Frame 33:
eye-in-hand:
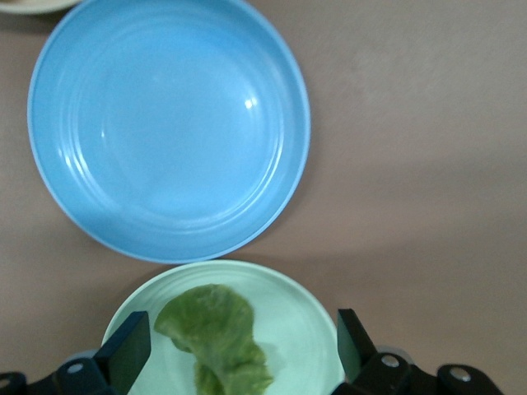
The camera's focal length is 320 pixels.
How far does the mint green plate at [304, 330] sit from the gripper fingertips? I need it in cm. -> 13 centimetres.
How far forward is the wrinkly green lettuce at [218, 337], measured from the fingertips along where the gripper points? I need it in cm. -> 7 centimetres.
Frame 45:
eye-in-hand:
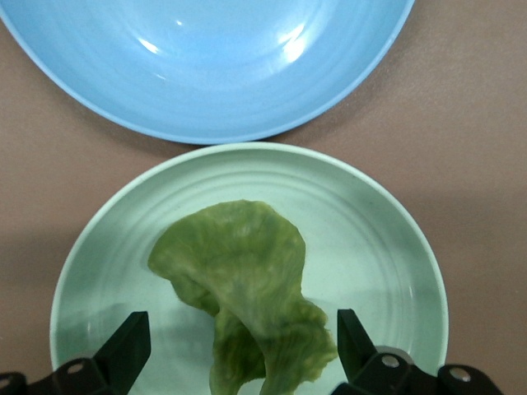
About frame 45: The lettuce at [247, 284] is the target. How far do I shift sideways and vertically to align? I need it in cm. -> Right 0 centimetres, up 2 centimetres.
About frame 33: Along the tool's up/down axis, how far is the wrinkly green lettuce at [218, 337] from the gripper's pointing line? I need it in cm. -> Down 6 centimetres.
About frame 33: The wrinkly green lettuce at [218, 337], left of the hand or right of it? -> Left.
